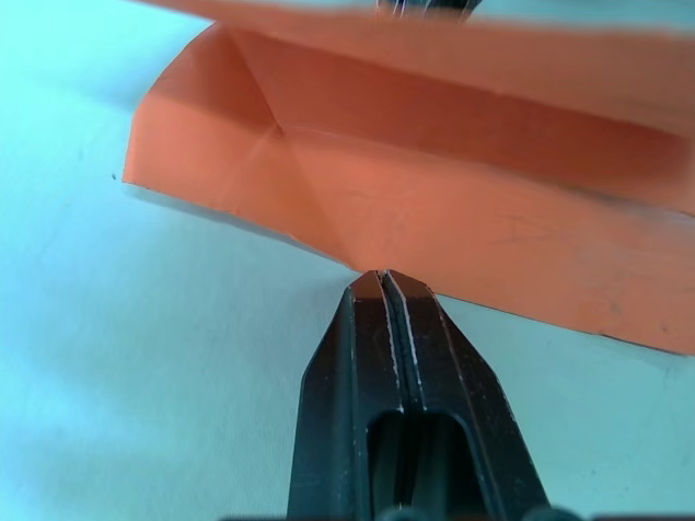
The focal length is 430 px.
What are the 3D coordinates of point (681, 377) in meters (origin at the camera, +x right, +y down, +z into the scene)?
(0.080, 0.028, 0.102)

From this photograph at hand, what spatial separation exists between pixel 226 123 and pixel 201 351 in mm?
56

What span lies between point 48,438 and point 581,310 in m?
0.121

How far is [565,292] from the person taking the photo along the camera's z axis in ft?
0.343

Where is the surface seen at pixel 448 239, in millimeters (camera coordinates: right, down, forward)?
(25, -5, 106)

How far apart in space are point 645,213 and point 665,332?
0.099 feet

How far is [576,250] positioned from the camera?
0.350ft

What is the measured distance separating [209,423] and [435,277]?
2.36 inches

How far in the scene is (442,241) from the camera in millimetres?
106

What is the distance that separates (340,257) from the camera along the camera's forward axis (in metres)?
0.104

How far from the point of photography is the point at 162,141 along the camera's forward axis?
10.5 centimetres

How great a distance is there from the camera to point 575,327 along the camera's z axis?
10.3 cm

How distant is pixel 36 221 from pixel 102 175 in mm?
20

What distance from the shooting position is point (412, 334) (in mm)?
69

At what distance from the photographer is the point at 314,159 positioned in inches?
4.49

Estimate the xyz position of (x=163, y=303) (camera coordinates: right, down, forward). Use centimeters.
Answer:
(-4.3, 1.0, 10.0)

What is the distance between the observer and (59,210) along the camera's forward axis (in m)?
0.109

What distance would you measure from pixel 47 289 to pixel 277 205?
5.9 centimetres
